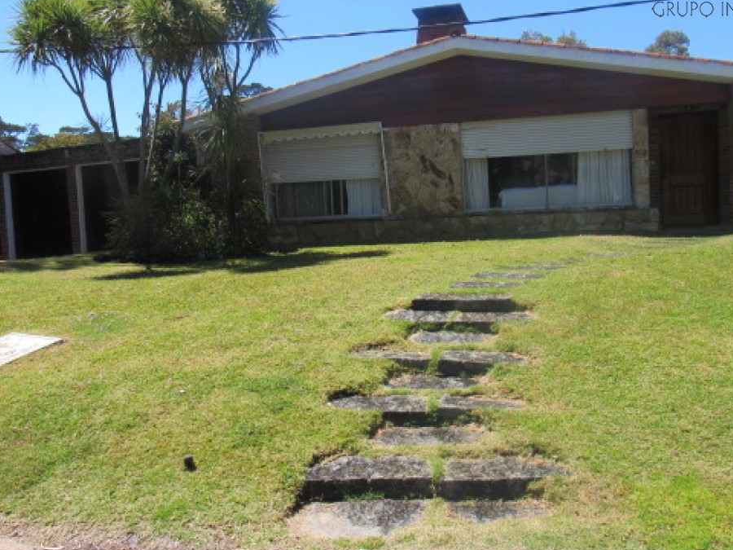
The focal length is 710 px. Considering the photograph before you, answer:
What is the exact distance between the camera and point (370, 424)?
180 inches

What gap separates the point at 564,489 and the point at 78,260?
468 inches

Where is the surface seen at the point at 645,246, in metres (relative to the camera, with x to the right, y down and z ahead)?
(4.00, -0.41, 10.14)

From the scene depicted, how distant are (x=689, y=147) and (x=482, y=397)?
1073cm

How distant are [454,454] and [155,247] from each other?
9.05 meters

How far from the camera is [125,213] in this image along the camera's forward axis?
12720 mm

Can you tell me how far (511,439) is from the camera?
4179mm

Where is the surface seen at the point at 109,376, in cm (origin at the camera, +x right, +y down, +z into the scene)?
(-202, 79, 569)

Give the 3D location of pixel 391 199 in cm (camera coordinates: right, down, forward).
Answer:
(51, -155, 1454)

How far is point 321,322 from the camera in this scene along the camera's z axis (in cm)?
654

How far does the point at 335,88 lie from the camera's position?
14.5 meters

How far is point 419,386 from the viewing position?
5.12 m

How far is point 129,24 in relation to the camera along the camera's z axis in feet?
36.1

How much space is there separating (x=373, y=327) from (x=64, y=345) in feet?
9.44

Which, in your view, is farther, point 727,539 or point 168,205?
point 168,205

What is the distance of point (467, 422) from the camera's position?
4571 millimetres

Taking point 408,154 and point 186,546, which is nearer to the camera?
point 186,546

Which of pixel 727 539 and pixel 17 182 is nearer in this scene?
pixel 727 539

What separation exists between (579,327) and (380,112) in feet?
31.0

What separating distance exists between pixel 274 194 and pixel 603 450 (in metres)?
12.3

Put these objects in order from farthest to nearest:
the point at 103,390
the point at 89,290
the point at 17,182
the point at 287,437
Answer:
the point at 17,182 > the point at 89,290 > the point at 103,390 > the point at 287,437

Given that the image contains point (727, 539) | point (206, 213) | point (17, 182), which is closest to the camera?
point (727, 539)

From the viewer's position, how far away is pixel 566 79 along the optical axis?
13198 millimetres
